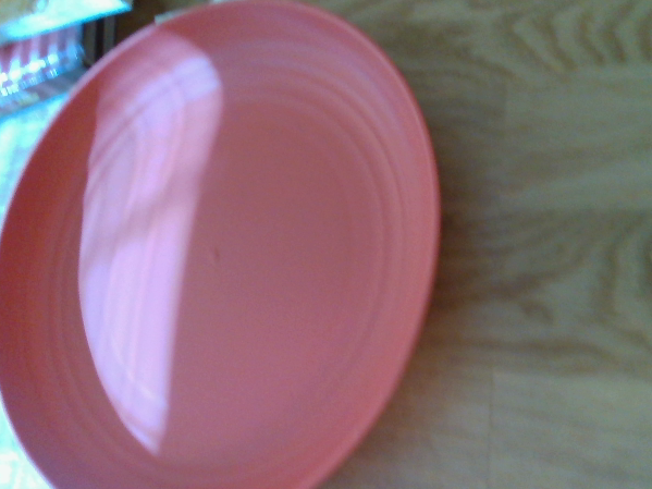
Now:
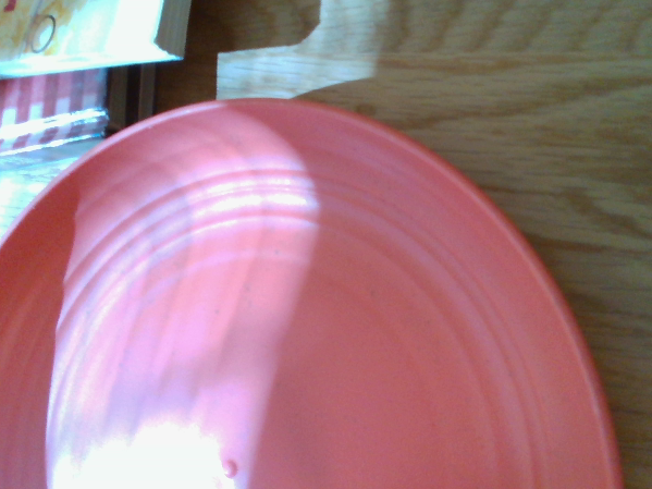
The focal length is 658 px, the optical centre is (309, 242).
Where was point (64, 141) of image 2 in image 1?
[56, 74]
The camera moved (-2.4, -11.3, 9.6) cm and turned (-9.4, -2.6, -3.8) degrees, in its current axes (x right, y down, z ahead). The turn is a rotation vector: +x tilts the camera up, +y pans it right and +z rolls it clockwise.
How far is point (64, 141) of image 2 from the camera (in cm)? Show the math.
Match in image 1: (56, 74)
Lens distortion: small
Corrected for the turn = (56, 74) rotated by (9.4, 2.6, 3.8) degrees = (92, -60)
Parallax in y = -60 - 141 = -201 px
Pixels from centre = -60 - 242 = -302 px
Depth = (focal length × move down - pixels from centre × move ahead) / parallax = (658 × (-11.3) - (-302) × 9.6) / (-201) = (-7435.4 - (-2899.2)) / (-201) = -4536.2 / (-201) = 22.6 cm
